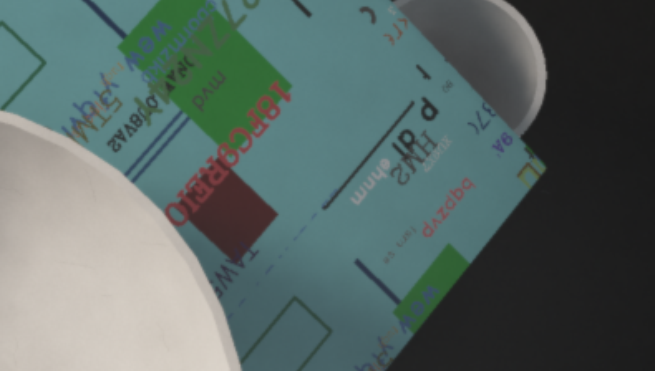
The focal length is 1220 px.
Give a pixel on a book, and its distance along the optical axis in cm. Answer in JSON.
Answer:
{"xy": [218, 93], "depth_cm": 37.0}

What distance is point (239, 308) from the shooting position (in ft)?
1.227

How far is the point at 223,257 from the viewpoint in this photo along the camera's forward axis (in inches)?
14.63

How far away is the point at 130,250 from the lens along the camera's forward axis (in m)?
0.336

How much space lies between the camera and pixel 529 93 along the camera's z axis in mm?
445

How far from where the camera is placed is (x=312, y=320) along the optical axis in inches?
15.11
